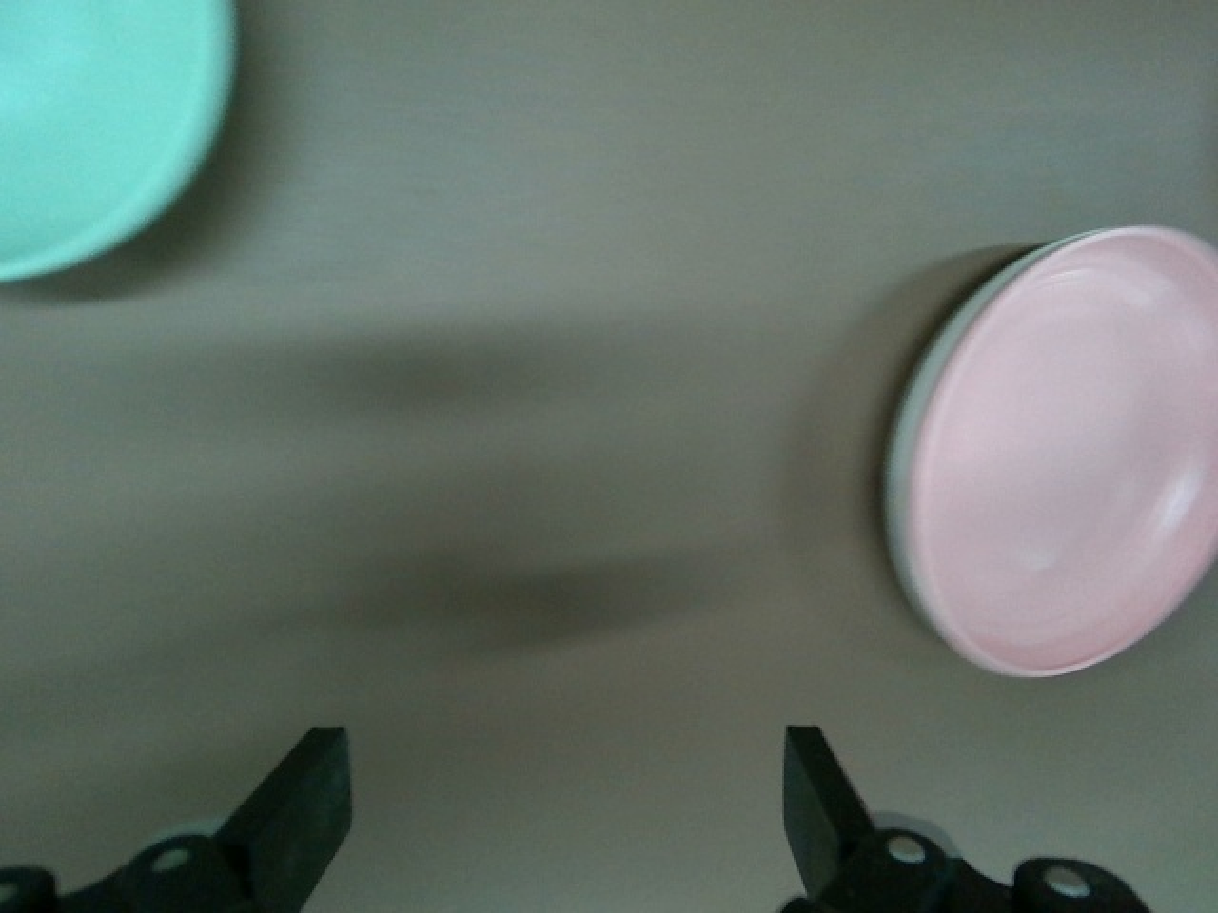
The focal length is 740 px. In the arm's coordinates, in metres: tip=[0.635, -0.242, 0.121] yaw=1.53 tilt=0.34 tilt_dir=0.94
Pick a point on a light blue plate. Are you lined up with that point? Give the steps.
Light blue plate: pixel (117, 86)
Going straight down, the gripper lands at: (491, 540)
Error right in the picture: about -0.096 m
Error up in the picture: about 0.153 m
Picture right, in the arm's axes = (cos(yaw), sin(yaw)) = (cos(1.53), sin(1.53)) = (0.041, 0.999)
Picture up, in the arm's axes = (-sin(yaw), cos(yaw)) = (-0.999, 0.041)
Move = error right * picture right + error up * picture up = -0.096 * (0.041, 0.999) + 0.153 * (-0.999, 0.041) = (-0.157, -0.090) m
Target = tip + move = (0.635, -0.242) + (-0.157, -0.090) = (0.478, -0.332) m
Distance to move = sqrt((-0.157)^2 + (-0.090)^2) = 0.181 m
Lined up (within 0.02 m)? 0.181 >= 0.02, so no
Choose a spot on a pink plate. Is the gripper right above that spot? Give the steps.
Pink plate: pixel (1055, 461)
Going straight down, the gripper lands at: (491, 540)
Error right in the picture: about 0.264 m
Error up in the picture: about 0.008 m
Picture right, in the arm's axes = (cos(yaw), sin(yaw)) = (cos(1.53), sin(1.53)) = (0.041, 0.999)
Picture up, in the arm's axes = (-sin(yaw), cos(yaw)) = (-0.999, 0.041)
Move = error right * picture right + error up * picture up = 0.264 * (0.041, 0.999) + 0.008 * (-0.999, 0.041) = (0.003, 0.264) m
Target = tip + move = (0.635, -0.242) + (0.003, 0.264) = (0.638, 0.022) m
Distance to move = sqrt(0.003^2 + 0.264^2) = 0.264 m
Lined up (within 0.02 m)? 0.264 >= 0.02, so no
